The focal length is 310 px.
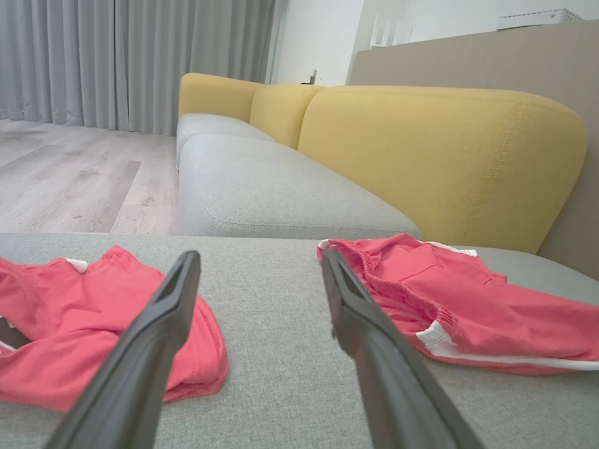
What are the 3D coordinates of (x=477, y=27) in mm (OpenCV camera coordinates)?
(760, -844, 1400)

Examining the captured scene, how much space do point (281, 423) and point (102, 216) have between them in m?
1.325

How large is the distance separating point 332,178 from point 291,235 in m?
0.419

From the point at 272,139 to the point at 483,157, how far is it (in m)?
1.308

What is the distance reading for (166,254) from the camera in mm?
349

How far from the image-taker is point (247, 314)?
26.9 centimetres

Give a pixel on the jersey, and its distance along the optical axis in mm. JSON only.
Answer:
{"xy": [35, 324], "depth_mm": 180}

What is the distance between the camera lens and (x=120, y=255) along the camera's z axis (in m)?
0.303

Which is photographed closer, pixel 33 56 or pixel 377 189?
pixel 377 189

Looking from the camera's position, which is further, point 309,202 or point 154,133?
point 154,133

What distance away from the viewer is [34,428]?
14.4 cm

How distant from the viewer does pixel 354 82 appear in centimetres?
183.8

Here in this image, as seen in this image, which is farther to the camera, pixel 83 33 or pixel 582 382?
pixel 83 33

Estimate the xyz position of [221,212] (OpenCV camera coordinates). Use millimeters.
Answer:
(-161, -25, 617)

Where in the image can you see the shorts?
[454, 305]

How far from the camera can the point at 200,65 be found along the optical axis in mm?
3231

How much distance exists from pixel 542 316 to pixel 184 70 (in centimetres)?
366.6

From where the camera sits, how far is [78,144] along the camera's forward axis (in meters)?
2.251

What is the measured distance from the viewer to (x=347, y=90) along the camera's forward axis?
1368 millimetres
